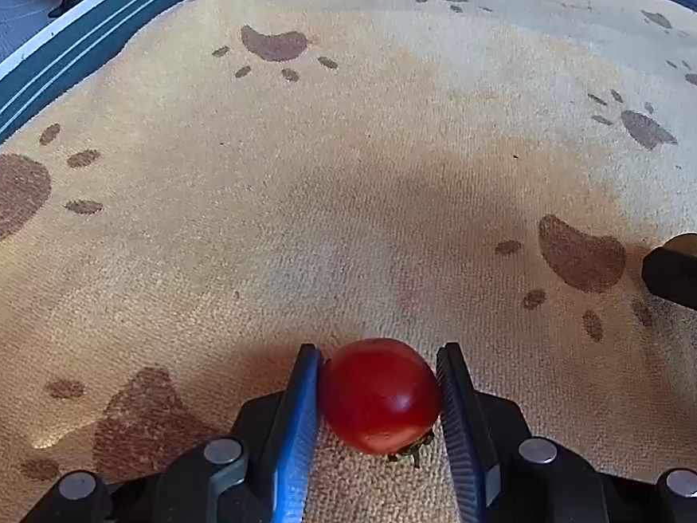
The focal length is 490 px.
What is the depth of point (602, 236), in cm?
20.3
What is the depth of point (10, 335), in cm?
11.8
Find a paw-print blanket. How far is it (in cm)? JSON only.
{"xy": [381, 129], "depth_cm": 22.6}
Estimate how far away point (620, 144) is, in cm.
25.9
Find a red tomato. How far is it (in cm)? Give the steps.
Location: (377, 391)
Edge pixels: (330, 426), (426, 363)
Apparent size = √((426 - 330)² + (426 - 363)²) = 115 px
Actual size ≈ 2.7 cm
Depth = focal length · actual size / apparent size = 490 · 2.7 / 115 = 11.5 cm
